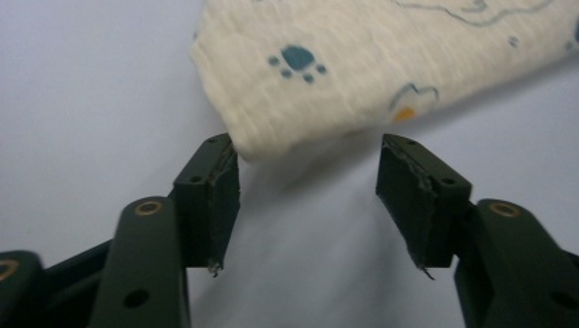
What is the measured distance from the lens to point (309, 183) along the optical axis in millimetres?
120

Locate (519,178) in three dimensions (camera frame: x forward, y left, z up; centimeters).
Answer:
(11.7, -9.2, -0.6)

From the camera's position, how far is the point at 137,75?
0.457 ft

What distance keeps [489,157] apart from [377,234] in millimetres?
58

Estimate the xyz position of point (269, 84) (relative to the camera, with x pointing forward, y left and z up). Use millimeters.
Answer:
(95, 6, 26)

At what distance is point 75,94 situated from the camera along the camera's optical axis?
13.6 centimetres

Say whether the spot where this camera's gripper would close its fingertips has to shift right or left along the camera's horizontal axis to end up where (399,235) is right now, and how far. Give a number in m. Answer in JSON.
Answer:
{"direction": "right", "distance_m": 0.032}

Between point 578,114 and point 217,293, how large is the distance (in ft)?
0.542

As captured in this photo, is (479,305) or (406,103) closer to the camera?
(479,305)

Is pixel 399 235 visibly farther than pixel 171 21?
No

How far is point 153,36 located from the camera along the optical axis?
0.485 ft

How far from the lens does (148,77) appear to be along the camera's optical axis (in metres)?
0.139

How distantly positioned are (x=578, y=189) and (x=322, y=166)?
0.100 m

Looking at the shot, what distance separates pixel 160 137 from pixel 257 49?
0.059m

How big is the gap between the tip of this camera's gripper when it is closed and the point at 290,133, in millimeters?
24

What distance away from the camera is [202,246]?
7.7cm

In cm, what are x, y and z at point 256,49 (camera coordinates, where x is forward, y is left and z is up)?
(9.9, 1.1, 3.8)

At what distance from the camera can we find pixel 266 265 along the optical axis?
0.109 meters

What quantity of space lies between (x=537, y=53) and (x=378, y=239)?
101 millimetres

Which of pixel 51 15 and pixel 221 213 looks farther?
pixel 51 15

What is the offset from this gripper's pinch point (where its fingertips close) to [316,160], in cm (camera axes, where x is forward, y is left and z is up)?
(1.2, -0.1, 0.3)

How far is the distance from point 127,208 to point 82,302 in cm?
2.2

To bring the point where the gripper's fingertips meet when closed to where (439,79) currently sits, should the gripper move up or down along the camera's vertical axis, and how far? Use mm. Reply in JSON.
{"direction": "up", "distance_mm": 32}

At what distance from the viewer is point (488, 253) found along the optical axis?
0.061m

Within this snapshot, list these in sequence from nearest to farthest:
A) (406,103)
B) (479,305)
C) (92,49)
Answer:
(479,305), (406,103), (92,49)

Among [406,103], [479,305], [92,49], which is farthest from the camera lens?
[92,49]

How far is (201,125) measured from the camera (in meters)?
0.130
